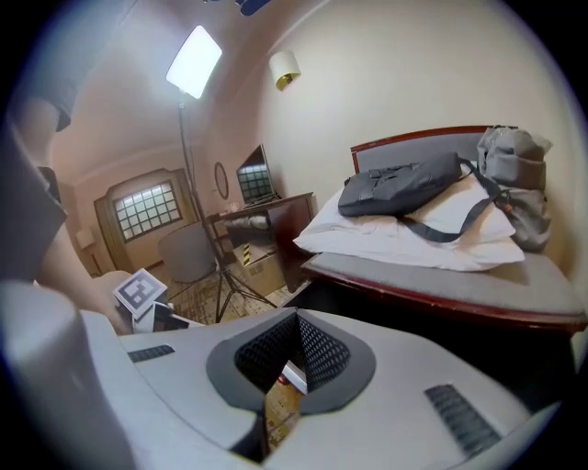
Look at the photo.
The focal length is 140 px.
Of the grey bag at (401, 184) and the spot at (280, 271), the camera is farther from the spot at (280, 271).
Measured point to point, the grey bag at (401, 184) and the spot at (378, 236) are eighteen centimetres apart.
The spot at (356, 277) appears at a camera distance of thirty-five centimetres.
